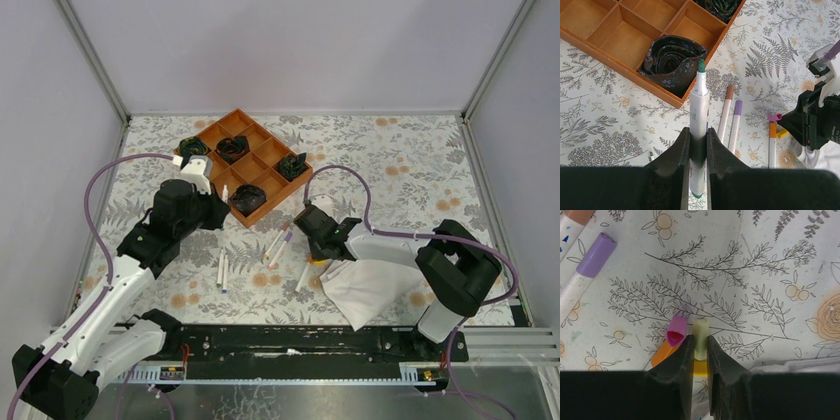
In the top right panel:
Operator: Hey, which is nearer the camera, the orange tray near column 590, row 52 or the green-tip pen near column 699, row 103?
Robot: the green-tip pen
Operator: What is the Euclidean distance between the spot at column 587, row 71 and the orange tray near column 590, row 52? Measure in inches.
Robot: 1.3in
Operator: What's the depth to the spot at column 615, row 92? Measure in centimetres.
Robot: 32.1cm
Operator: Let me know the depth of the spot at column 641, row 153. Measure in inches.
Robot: 12.4in
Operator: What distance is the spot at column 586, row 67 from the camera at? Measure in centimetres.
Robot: 31.7cm
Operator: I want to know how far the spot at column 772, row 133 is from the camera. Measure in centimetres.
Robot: 37.7cm
